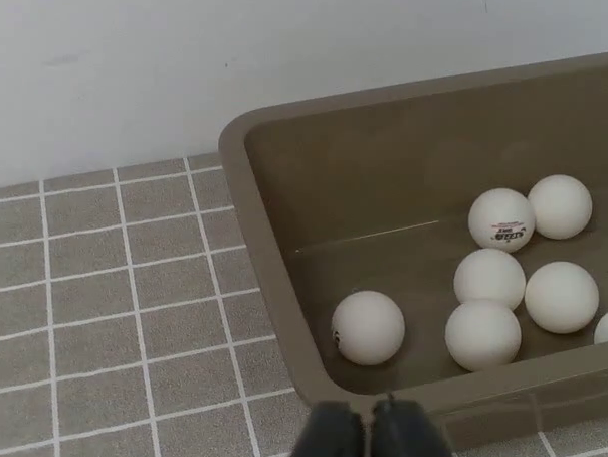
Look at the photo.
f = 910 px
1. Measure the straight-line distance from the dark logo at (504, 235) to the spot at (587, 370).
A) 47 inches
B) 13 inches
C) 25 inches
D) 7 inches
D
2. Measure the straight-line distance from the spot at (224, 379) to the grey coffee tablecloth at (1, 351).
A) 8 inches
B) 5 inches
B
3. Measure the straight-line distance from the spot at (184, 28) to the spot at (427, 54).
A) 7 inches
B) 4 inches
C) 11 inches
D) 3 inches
A
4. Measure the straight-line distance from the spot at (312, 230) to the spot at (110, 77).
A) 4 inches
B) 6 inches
B
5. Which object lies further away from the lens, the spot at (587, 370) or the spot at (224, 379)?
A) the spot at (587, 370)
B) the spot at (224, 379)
B
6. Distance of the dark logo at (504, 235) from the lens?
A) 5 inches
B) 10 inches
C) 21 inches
C
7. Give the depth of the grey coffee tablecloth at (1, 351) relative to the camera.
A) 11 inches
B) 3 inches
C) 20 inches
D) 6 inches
C
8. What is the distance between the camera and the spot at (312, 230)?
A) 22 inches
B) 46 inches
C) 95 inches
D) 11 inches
A
